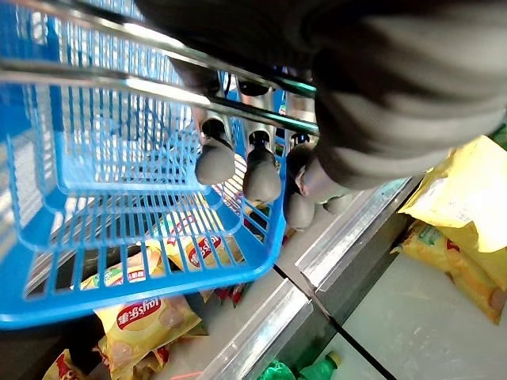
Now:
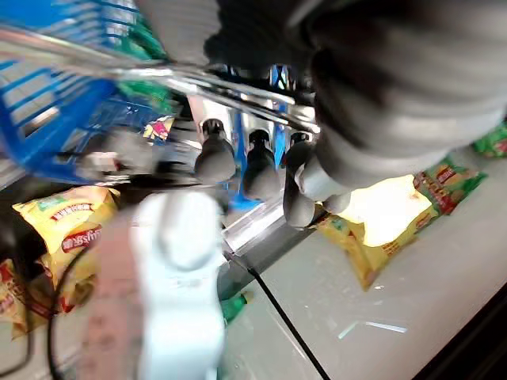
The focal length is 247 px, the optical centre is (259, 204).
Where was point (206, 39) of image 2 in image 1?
moved
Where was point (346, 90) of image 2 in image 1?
on the gripper
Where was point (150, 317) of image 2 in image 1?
out of view
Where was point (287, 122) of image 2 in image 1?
moved
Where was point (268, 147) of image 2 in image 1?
on the gripper
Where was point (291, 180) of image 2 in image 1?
on the gripper
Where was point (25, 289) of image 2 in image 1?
out of view
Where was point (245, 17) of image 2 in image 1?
on the gripper
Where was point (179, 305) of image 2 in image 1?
out of view
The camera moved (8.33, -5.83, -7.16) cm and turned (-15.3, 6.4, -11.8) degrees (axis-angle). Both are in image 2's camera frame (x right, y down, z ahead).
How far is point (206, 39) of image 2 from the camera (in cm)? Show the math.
Same point in image 1: it moved, so can't triangulate
Depth ≈ 7.2 cm
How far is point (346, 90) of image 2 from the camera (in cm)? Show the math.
Same point in image 1: it moves with the camera, so can't triangulate
Depth ≈ 5.7 cm
